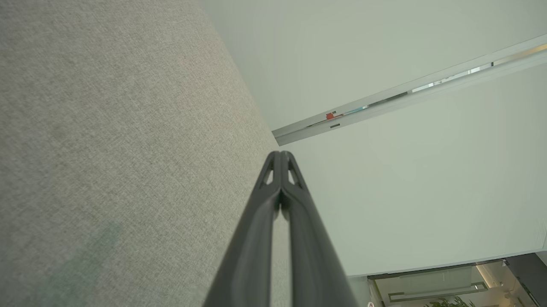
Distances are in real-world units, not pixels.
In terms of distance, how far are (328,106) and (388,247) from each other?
2.643 ft

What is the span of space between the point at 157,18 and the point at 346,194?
2.882 feet

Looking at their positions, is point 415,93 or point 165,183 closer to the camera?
point 165,183

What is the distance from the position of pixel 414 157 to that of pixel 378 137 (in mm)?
166

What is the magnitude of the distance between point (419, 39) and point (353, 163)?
455mm

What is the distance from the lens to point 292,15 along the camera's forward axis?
60.9 centimetres

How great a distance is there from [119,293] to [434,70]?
83.3 cm

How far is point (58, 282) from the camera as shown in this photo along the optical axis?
105 millimetres

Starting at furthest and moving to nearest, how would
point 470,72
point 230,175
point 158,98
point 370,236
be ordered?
point 370,236 → point 470,72 → point 230,175 → point 158,98

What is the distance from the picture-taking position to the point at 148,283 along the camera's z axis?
14.4 centimetres

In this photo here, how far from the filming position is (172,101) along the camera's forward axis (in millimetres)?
212

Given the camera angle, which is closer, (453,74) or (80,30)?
(80,30)

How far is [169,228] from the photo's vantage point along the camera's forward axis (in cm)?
16.9

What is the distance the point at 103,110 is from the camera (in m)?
0.150

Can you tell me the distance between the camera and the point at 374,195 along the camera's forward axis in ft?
2.889

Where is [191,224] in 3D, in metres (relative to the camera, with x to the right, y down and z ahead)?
(-0.074, 0.072, 0.188)

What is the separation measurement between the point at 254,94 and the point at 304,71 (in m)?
0.190

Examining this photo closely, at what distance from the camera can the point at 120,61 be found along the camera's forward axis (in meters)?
0.175

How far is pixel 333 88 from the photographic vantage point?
692mm

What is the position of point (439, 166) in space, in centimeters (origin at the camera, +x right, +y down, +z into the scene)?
(62.8, 7.7, 76.8)

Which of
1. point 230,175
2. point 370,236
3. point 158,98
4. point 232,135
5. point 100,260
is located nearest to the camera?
point 100,260

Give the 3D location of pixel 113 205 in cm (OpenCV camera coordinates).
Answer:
(-10.9, 4.1, 13.8)

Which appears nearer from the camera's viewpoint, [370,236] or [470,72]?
[470,72]
